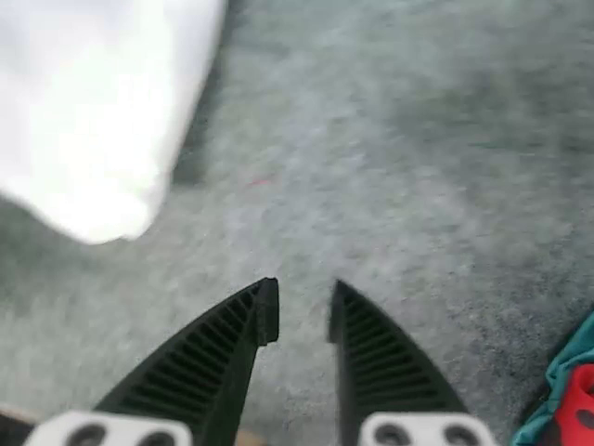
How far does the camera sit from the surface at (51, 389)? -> The distance between the lens and the surface at (51, 389) is 25.3 cm.
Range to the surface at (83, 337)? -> The surface at (83, 337) sits 23.7 cm from the camera.
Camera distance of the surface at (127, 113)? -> The range from the camera to the surface at (127, 113) is 18.4 cm.
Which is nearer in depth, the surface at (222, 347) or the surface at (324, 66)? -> In this photo, of the surface at (222, 347) and the surface at (324, 66), the one closer to the camera is the surface at (222, 347).
